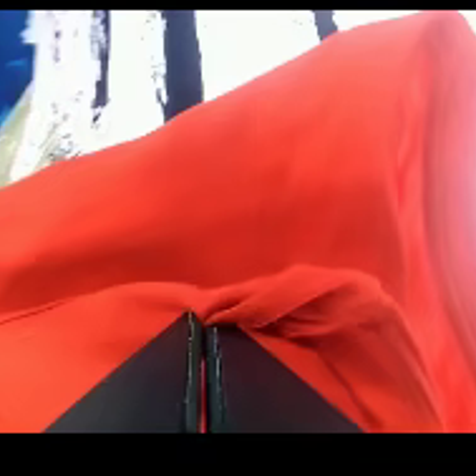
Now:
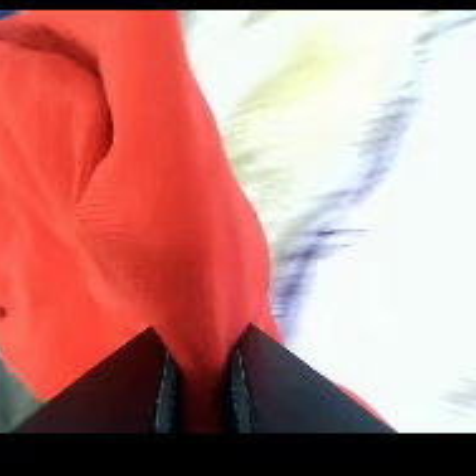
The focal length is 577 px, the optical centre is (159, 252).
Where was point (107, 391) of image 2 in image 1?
on the gripper
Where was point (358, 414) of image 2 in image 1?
on the gripper
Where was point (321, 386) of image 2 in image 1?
on the gripper
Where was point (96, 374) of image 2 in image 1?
on the gripper
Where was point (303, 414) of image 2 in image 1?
on the gripper
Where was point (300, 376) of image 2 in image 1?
on the gripper
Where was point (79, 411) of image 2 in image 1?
on the gripper
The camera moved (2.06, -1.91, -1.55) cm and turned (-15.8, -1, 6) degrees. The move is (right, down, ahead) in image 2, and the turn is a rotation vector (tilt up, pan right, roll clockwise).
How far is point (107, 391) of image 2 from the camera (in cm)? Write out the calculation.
Same point in image 1: it moves with the camera, so can't triangulate
Depth by eye: about 11.7 cm
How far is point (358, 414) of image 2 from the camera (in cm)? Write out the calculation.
Same point in image 1: it moves with the camera, so can't triangulate
Depth by eye: about 10.9 cm
